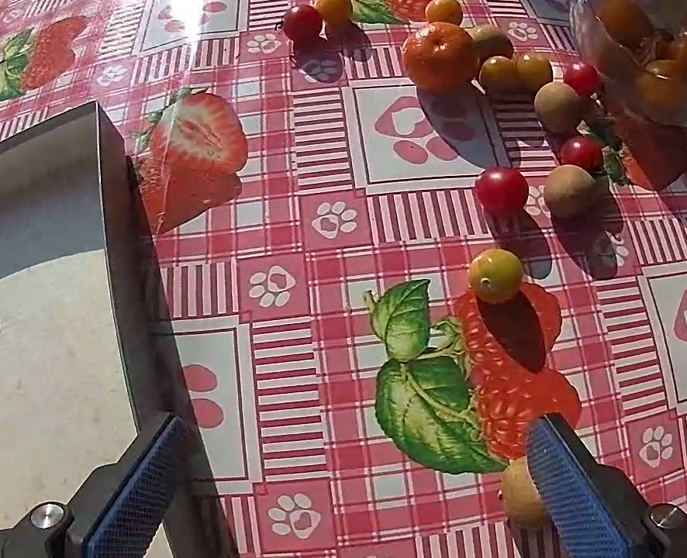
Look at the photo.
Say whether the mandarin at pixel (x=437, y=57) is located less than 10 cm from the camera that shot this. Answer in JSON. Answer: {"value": false}
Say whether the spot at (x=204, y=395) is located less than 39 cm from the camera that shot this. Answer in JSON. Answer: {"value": true}
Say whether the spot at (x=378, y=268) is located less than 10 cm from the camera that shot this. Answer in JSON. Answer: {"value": false}
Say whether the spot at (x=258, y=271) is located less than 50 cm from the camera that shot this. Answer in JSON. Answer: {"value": true}
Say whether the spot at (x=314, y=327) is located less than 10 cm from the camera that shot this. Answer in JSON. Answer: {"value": false}
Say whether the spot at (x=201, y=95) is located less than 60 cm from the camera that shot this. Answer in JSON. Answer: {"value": true}
